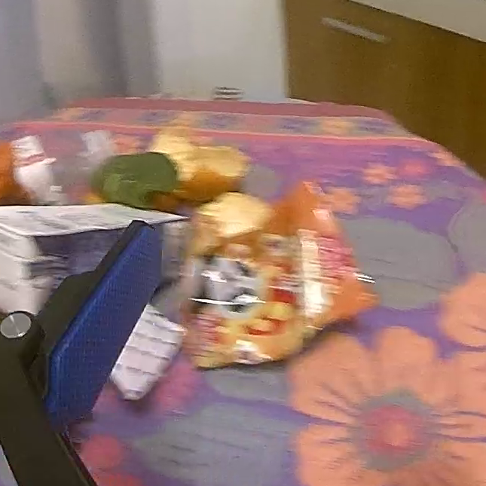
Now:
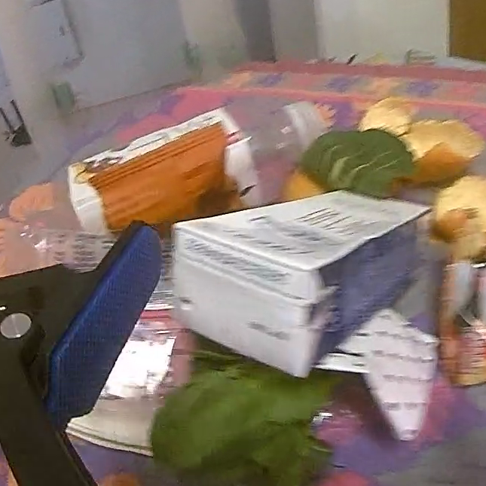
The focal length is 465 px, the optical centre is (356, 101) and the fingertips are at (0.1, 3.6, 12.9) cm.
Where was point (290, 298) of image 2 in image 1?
[15, 257]
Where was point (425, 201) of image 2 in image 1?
[186, 213]
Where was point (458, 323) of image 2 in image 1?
[190, 312]
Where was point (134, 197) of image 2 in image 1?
out of view
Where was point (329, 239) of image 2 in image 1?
[61, 225]
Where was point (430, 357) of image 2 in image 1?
[172, 341]
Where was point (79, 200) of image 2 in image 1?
out of view
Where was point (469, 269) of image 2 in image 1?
[198, 265]
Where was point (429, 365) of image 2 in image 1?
[168, 347]
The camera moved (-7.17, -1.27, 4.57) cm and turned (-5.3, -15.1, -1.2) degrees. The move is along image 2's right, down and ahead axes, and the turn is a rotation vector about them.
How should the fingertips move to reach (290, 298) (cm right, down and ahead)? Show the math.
In image 1: (15, 257)
Lens distortion: too large to triangulate
Estimated depth: about 12.2 cm
Right of the camera: about -1.9 cm
Down from the camera: about 5.6 cm
Offset = (right, down, depth) - fingertips = (-1.9, 5.6, 12.2) - (0.1, 3.6, 12.9) = (-2.0, 2.0, -0.7) cm
Would closing now pinch that exact spot? maybe
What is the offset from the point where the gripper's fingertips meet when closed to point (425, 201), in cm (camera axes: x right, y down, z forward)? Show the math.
In image 1: (186, 213)
Lens distortion: too large to triangulate
Estimated depth: about 28.7 cm
Right of the camera = (x - centre x) * depth / focal length = (425 - 356) * 28.7 / 465 = 4.3 cm
Down from the camera = (y - centre y) * depth / focal length = (201 - 101) * 28.7 / 465 = 6.2 cm
Offset = (right, down, depth) - fingertips = (4.3, 6.2, 28.7) - (0.1, 3.6, 12.9) = (4.2, 2.6, 15.8) cm
Would closing now pinch that exact spot? no
